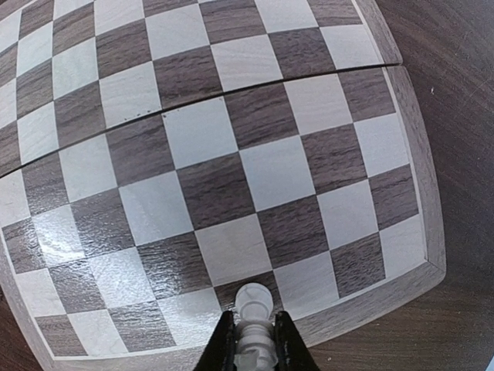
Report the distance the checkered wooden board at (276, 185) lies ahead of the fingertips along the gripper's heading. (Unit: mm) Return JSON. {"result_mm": 50}
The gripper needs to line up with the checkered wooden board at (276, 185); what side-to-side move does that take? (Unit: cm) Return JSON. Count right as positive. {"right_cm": 1}
